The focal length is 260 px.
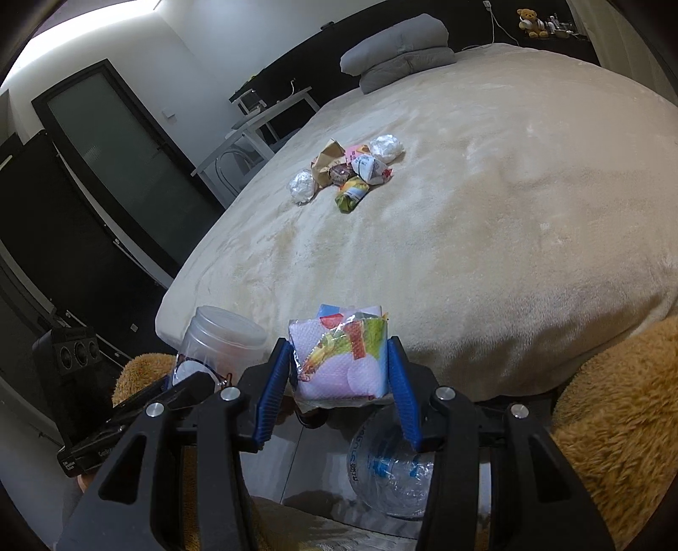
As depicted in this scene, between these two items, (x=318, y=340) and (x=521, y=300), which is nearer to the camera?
(x=318, y=340)

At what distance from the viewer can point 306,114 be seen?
1.810 metres

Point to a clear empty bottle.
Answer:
(390, 471)

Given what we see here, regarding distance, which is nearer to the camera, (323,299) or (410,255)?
(410,255)

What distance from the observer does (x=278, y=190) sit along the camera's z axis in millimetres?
609

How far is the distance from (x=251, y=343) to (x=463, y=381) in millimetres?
205

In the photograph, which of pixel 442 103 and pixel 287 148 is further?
pixel 287 148

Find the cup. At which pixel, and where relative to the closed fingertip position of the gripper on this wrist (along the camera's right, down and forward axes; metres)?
(220,339), offset (-0.076, 0.001, 0.026)

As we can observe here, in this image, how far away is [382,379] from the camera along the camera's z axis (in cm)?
10.8

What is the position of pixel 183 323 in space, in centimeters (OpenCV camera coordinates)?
(-30.6, 8.6, 45.4)

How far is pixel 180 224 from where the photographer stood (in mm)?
1416

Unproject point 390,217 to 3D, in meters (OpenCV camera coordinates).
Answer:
(0.063, -0.073, 0.289)

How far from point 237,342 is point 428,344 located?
15.6cm

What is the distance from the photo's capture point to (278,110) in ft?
4.330

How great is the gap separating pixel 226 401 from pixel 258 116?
1.432 m

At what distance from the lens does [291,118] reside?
73.49 inches

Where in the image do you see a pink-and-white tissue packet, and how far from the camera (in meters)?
(339, 364), 0.112 meters

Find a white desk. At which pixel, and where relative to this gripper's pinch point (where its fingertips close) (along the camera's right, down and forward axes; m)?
[254, 126], offset (-0.433, -0.851, 1.025)

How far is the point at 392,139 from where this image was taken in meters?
0.362

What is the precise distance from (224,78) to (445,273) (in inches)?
100.95

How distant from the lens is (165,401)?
4.86 inches
